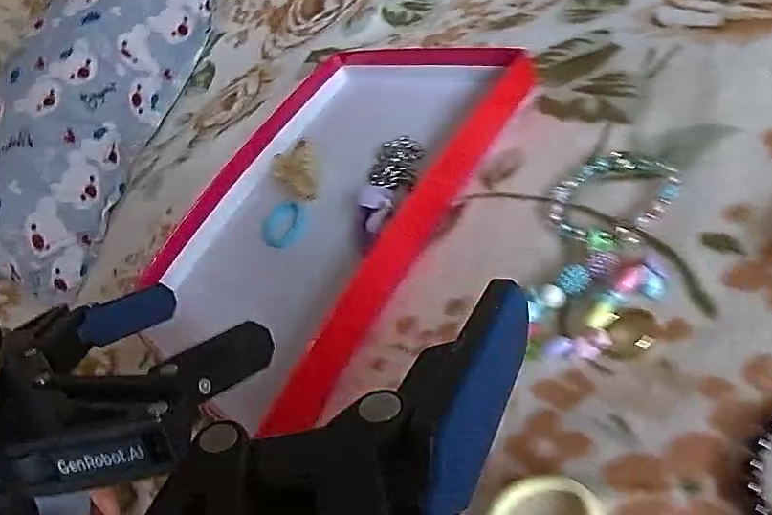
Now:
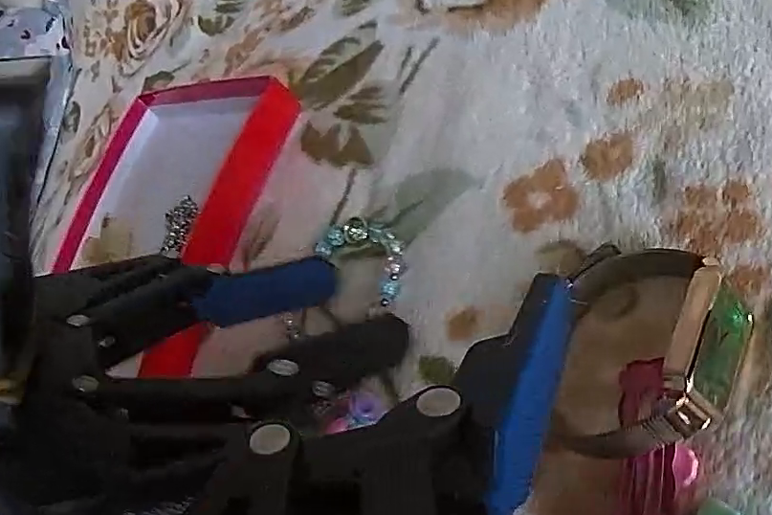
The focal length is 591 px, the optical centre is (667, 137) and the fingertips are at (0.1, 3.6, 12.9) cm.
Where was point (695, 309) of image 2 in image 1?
out of view
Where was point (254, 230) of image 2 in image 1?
[495, 163]
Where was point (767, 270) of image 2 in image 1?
out of view
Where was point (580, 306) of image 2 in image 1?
out of view
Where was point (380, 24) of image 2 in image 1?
[614, 32]
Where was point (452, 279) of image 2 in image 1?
[725, 188]
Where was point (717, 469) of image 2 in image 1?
out of view
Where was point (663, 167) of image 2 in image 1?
out of view
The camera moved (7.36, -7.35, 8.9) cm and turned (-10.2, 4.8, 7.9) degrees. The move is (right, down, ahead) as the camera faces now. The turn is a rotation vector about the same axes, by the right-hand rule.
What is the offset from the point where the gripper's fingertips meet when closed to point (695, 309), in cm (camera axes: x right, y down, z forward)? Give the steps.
Match in image 1: out of view, so can't triangulate
Depth by eye ≈ 12.9 cm
Right of the camera = (x - centre x) * depth / focal length = (695 - 667) * 12.9 / 591 = 0.6 cm
Down from the camera = (y - centre y) * depth / focal length = (309 - 137) * 12.9 / 591 = 3.8 cm
From the fingertips = (right, down, depth) - fingertips = (0.6, 3.8, 12.9) - (0.1, 3.6, 12.9) = (0.5, 0.2, 0.0) cm
If I closed now, would that point be between the fingertips? yes
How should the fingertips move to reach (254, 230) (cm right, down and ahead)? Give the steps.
Match in image 1: (495, 163)
Lens distortion: too large to triangulate
Depth by eye ≈ 23.6 cm
Right of the camera ≈ -20.3 cm
Down from the camera ≈ 4.5 cm
From the fingertips = (right, down, depth) - fingertips = (-20.3, 4.5, 23.6) - (0.1, 3.6, 12.9) = (-20.4, 0.9, 10.7) cm
If I closed now, would that point be between the fingertips? no
